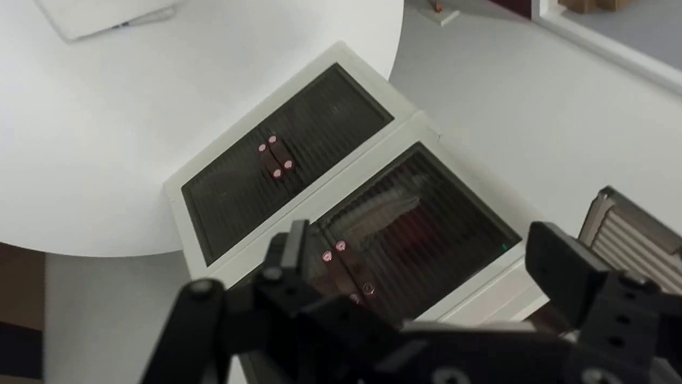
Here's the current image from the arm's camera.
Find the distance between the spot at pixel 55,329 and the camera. about 1.15 meters
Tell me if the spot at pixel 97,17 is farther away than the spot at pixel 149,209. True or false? false
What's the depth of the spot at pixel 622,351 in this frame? about 0.08 meters
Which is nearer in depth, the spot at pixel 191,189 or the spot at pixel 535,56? the spot at pixel 191,189
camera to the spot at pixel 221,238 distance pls about 0.68 meters
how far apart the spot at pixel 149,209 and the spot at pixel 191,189 about 0.13 meters
